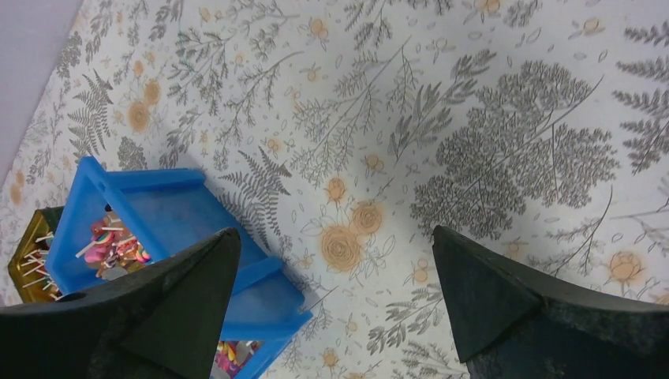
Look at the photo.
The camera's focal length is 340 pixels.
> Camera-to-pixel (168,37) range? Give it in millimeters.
390
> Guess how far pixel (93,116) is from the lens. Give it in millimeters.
475
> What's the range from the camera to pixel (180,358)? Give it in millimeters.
95
